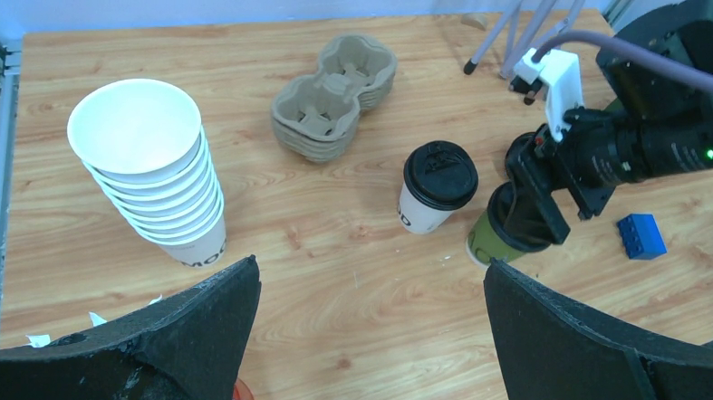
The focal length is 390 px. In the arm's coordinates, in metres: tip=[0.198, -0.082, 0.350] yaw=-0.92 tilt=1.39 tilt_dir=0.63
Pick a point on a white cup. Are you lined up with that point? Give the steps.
White cup: at (135, 119)
Spot straight below the gripper: (327, 375)
Error right in the image ≈ -0.170 m
Error up in the image ≈ 0.155 m
Image right, in the arm's axes = (cos(yaw), sin(yaw)) = (cos(-0.92), sin(-0.92)) = (0.606, -0.796)
Image up, in the arm's axes = (-sin(yaw), cos(yaw)) = (0.796, 0.606)
Move = error right × image right + error up × image up = -0.170 × (0.606, -0.796) + 0.155 × (0.796, 0.606) = (0.020, 0.229) m
Target = tip + move = (0.198, -0.082) + (0.020, 0.229) = (0.218, 0.147) m
Length of the move = √(0.020² + 0.229²) = 0.230 m
Lined up (within 0.02 m)? 0.230 ≥ 0.02, so no
